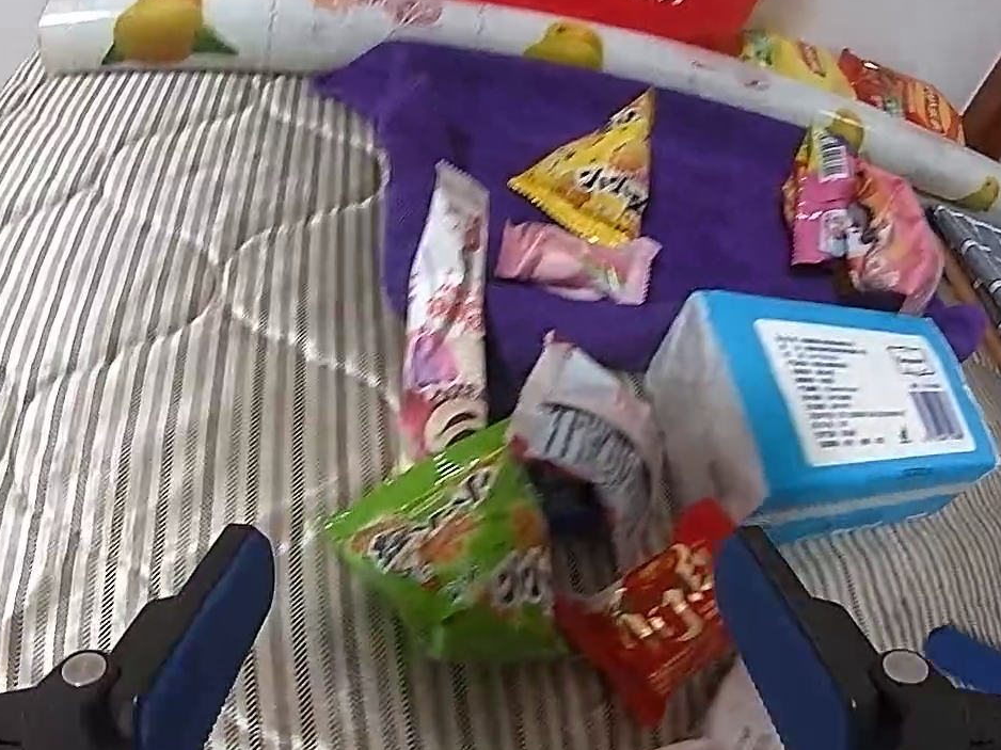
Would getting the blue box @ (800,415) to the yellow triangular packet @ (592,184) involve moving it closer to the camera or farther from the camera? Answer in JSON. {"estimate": "farther"}
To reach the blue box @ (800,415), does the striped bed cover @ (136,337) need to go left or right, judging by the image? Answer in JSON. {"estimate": "right"}
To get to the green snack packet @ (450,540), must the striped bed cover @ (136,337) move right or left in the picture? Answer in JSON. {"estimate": "right"}
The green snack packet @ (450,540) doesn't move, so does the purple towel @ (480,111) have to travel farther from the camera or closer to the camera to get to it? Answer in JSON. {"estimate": "closer"}
